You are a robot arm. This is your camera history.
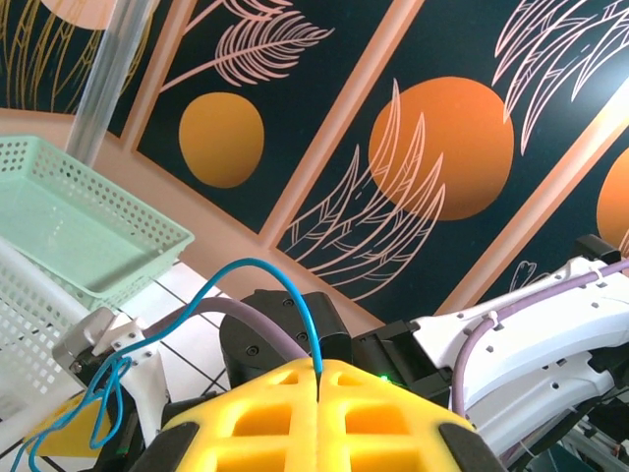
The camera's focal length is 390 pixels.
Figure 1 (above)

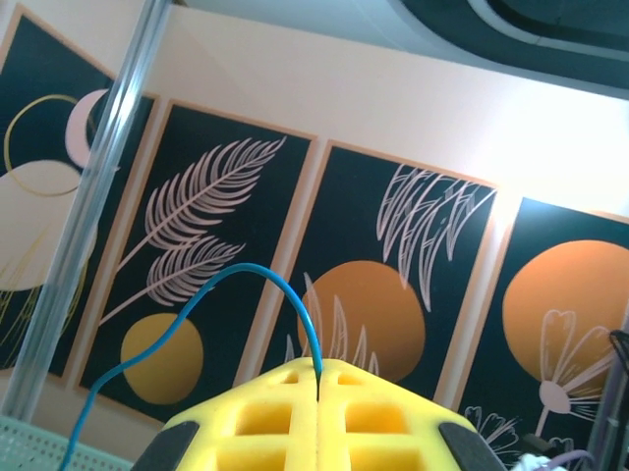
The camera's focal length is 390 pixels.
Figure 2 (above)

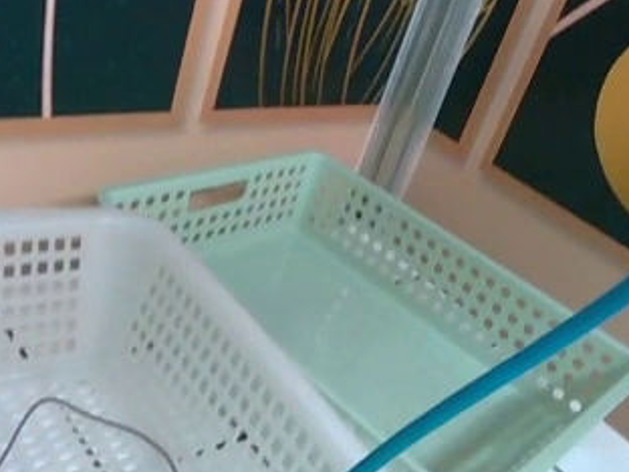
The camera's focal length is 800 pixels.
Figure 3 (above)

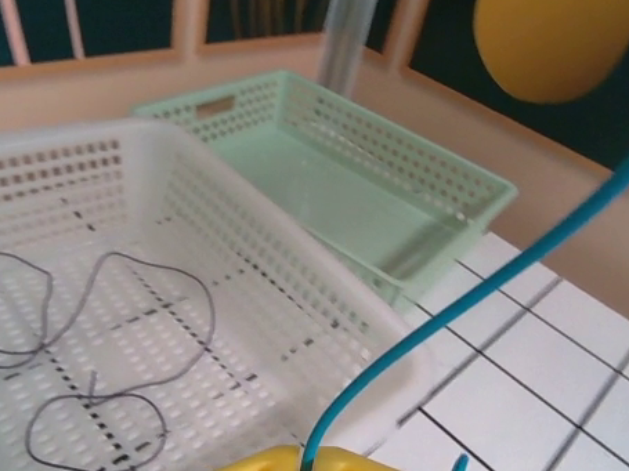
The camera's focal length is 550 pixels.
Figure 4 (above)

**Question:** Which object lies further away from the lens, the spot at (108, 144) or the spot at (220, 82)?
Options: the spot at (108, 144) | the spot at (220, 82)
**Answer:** the spot at (220, 82)

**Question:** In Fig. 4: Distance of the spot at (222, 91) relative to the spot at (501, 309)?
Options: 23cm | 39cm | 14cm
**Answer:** 39cm

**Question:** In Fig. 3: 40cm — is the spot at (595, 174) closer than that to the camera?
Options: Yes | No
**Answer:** No

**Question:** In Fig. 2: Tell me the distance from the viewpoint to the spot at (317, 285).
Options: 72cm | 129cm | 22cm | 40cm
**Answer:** 72cm

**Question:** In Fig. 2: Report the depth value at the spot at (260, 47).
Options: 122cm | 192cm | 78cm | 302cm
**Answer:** 78cm

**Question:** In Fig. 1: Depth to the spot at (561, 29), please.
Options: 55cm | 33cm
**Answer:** 55cm

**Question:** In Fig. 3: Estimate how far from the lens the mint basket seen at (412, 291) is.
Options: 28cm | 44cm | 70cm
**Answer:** 70cm

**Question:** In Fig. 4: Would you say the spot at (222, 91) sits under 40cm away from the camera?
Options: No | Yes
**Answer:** No

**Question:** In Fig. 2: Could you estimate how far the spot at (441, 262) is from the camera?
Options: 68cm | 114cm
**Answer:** 68cm

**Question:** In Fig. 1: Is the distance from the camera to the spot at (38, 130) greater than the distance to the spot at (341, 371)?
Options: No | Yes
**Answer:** Yes

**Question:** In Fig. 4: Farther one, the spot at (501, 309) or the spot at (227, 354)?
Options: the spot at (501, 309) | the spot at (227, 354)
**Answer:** the spot at (501, 309)

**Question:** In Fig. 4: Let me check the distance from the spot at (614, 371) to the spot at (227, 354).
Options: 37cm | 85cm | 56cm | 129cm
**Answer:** 37cm

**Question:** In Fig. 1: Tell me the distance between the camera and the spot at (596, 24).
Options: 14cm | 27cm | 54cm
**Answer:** 54cm

